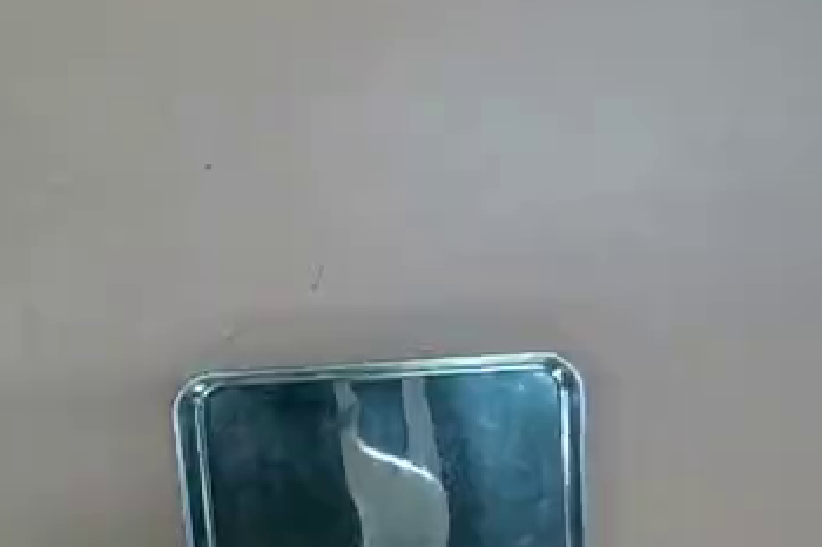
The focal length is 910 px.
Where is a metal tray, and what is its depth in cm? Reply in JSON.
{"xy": [388, 508], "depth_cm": 61.1}
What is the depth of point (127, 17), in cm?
56.3
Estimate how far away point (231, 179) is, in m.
0.579
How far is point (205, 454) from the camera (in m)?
0.603
